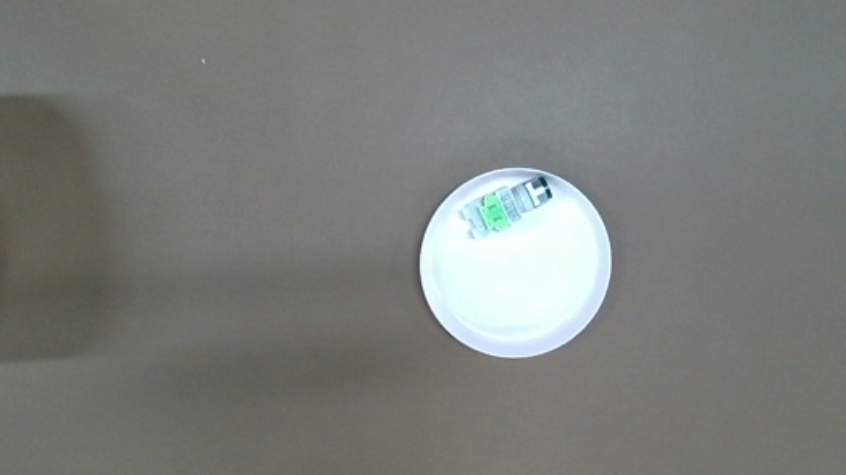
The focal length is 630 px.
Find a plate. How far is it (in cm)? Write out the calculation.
Pixel: (517, 291)
Opposite edges: (420, 263), (611, 263)
Apparent span = 611 - 420 = 191 px
Physical span ≈ 18.5 cm
Distance from the camera = focal length * physical span / apparent span = 630 * 18.5 / 191 = 61.0 cm
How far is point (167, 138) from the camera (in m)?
0.596
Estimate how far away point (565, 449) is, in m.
0.644
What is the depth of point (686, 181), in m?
0.609
